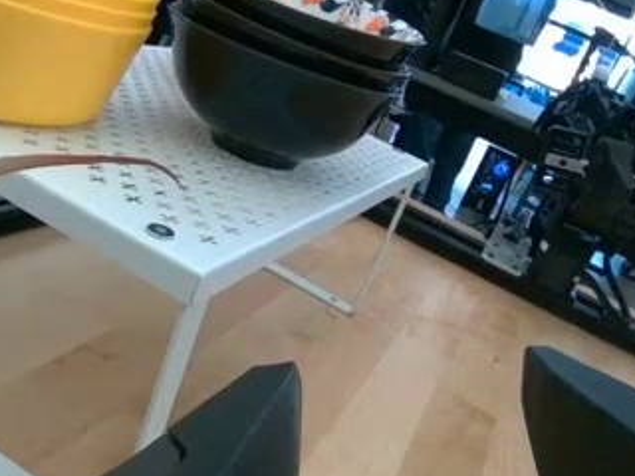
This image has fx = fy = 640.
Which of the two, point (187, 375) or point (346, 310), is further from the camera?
point (346, 310)
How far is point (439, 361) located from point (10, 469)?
0.321 meters
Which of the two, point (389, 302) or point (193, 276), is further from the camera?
point (389, 302)
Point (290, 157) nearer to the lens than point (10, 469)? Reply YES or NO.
NO
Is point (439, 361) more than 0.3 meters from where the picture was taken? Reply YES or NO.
YES
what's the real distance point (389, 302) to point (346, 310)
0.060 meters
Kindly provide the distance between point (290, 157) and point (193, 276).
0.132 meters
